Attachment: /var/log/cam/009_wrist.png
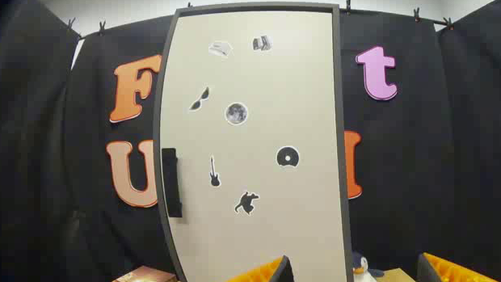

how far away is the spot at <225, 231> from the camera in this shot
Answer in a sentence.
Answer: The estimated depth of the spot at <225, 231> from the camera is 491 mm.
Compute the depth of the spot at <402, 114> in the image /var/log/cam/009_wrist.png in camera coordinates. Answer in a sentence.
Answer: The camera is separated from the spot at <402, 114> in the image /var/log/cam/009_wrist.png by 966 mm.
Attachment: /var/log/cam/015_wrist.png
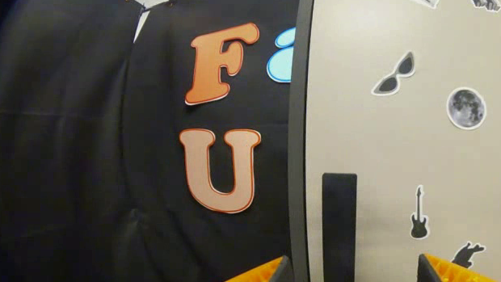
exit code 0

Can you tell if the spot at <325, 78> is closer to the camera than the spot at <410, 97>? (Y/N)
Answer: N
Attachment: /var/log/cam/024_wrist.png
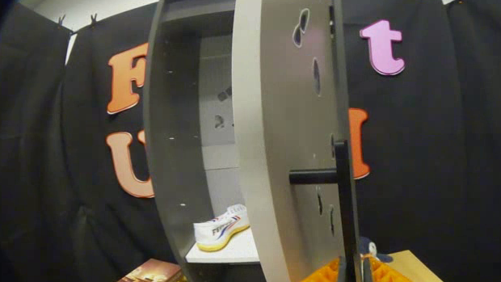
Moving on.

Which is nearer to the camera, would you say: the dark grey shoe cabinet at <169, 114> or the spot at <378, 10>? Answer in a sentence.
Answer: For the dark grey shoe cabinet at <169, 114> versus the spot at <378, 10>, closer to the camera is the dark grey shoe cabinet at <169, 114>.
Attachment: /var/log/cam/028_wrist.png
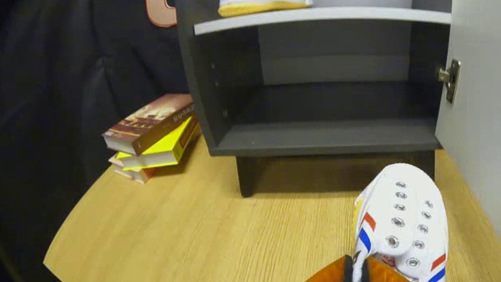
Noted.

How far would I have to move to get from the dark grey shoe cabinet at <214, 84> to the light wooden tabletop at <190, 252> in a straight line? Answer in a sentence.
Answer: Going straight from the dark grey shoe cabinet at <214, 84> to the light wooden tabletop at <190, 252> covers 288 mm.
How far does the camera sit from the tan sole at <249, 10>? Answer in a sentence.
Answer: Along the camera's viewing axis, the tan sole at <249, 10> is 308 mm out.
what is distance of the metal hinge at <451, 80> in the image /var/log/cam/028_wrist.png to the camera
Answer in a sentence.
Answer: The camera depth at the metal hinge at <451, 80> in the image /var/log/cam/028_wrist.png is 238 mm.
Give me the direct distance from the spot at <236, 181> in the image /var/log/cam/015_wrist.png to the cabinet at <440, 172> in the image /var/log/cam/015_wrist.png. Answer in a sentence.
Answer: From the spot at <236, 181> in the image /var/log/cam/015_wrist.png to the cabinet at <440, 172> in the image /var/log/cam/015_wrist.png it is 659 mm.
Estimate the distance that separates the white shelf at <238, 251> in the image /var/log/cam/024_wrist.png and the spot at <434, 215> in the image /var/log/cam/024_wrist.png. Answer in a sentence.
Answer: Going straight from the white shelf at <238, 251> in the image /var/log/cam/024_wrist.png to the spot at <434, 215> in the image /var/log/cam/024_wrist.png covers 856 mm.
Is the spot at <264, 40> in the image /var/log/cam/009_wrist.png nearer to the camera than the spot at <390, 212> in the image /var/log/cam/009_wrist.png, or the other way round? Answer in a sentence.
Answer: For the spot at <390, 212> in the image /var/log/cam/009_wrist.png versus the spot at <264, 40> in the image /var/log/cam/009_wrist.png, closer to the camera is the spot at <264, 40> in the image /var/log/cam/009_wrist.png.
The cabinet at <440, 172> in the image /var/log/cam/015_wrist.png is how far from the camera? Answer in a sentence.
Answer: Measured from the camera, the cabinet at <440, 172> in the image /var/log/cam/015_wrist.png is 198 mm away.
